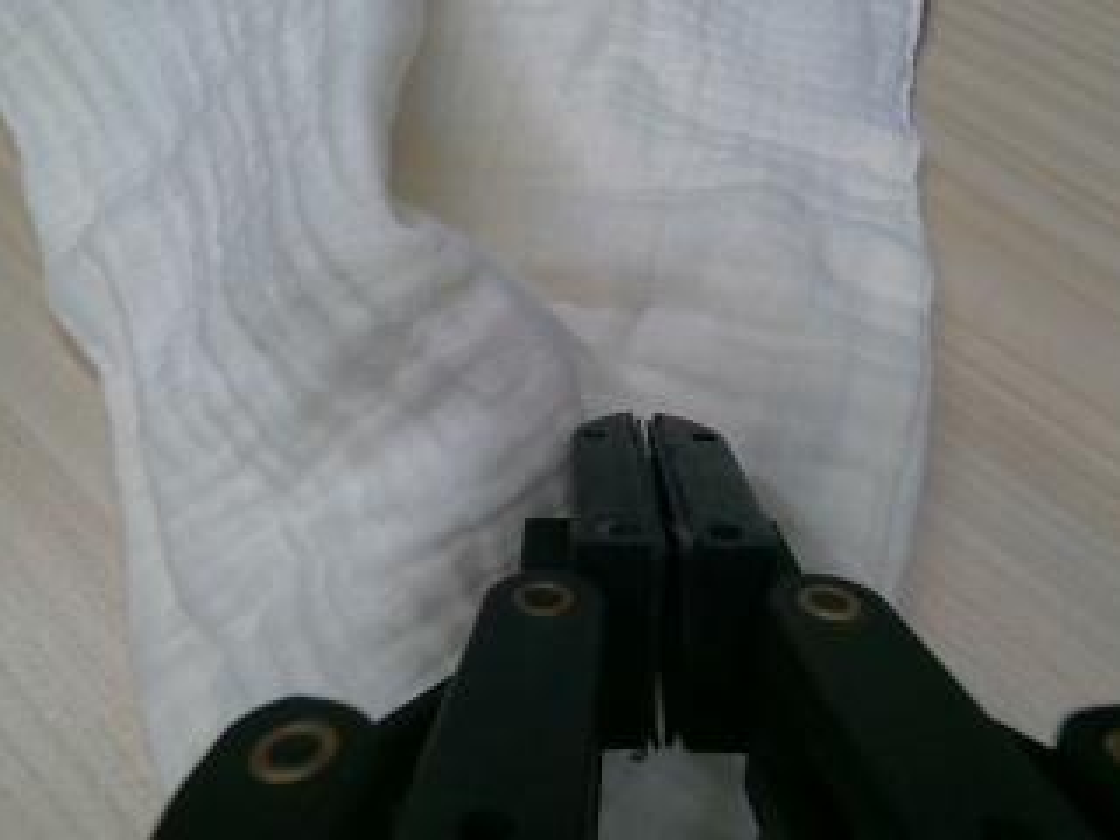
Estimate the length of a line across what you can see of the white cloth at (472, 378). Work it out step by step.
Physical size: about 13.2 cm
Edge pixels: (105, 392), (924, 361)
Size in the image = sqrt((924 - 105)^2 + (392 - 361)^2) = 820 px
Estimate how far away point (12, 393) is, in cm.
12.8
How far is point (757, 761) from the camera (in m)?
0.075
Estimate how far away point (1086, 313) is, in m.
0.134
